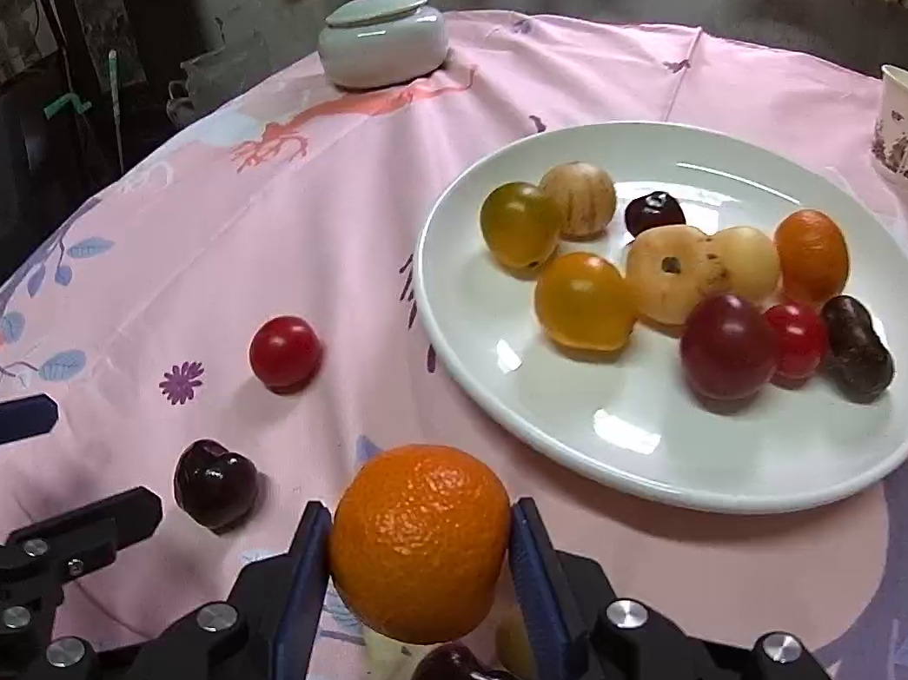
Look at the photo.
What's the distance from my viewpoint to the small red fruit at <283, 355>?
Around 22.9 cm
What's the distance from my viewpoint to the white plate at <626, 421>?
Around 19.2 cm
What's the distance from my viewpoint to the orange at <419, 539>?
Around 10.3 cm
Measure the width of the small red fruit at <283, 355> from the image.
Around 3.2 cm
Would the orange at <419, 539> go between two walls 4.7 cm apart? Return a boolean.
True
